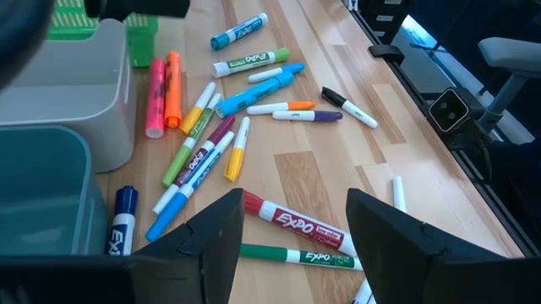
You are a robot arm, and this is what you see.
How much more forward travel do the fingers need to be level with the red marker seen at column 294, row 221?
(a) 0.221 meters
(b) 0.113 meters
(b) 0.113 meters
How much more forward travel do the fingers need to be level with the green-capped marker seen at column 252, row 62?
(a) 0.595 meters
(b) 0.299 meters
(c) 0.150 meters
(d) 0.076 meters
(b) 0.299 meters
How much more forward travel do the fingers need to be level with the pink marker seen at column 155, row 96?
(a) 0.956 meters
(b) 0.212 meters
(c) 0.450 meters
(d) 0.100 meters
(b) 0.212 meters
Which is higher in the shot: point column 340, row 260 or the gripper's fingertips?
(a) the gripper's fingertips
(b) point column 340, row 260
(a) the gripper's fingertips
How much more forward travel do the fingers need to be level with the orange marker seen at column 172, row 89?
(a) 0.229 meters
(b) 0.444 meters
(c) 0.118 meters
(a) 0.229 meters
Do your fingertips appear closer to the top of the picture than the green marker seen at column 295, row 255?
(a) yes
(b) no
(a) yes
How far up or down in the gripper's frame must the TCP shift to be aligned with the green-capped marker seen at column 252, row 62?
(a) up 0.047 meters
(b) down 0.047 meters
(a) up 0.047 meters
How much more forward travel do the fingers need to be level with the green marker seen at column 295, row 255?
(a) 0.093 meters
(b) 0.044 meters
(a) 0.093 meters
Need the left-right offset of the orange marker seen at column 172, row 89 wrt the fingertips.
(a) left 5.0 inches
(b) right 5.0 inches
(a) left 5.0 inches
